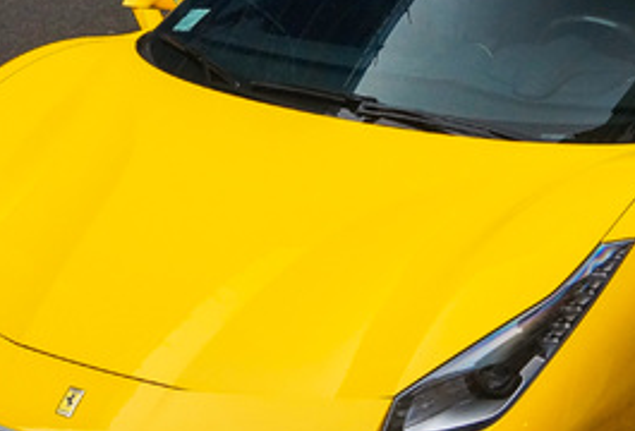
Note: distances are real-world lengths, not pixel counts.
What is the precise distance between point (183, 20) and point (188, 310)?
61.5 inches

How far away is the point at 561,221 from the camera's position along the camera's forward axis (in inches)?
153

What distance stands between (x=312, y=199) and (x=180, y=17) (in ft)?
4.09

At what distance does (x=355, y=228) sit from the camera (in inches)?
154

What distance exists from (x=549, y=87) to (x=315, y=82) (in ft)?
1.89

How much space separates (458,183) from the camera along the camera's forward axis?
407cm

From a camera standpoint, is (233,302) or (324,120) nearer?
(233,302)

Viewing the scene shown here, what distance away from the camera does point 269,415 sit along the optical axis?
3.45m

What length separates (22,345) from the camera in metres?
3.69

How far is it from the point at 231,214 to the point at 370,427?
74cm

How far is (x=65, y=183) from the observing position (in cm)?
424

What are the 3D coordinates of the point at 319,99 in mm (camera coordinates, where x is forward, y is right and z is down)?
(4499, 6, -280)

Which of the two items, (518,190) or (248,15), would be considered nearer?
(518,190)

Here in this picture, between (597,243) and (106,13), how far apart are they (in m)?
6.22

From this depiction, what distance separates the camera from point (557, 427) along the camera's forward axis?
350 centimetres

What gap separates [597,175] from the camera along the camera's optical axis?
4083 millimetres

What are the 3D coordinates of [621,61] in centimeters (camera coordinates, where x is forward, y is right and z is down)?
(453, 74, -38)

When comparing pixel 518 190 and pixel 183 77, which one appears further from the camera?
pixel 183 77

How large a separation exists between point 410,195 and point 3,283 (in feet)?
2.87

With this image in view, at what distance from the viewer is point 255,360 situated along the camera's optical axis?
3.56 metres

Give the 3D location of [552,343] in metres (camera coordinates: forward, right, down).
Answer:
(3.59, 0.45, 0.25)
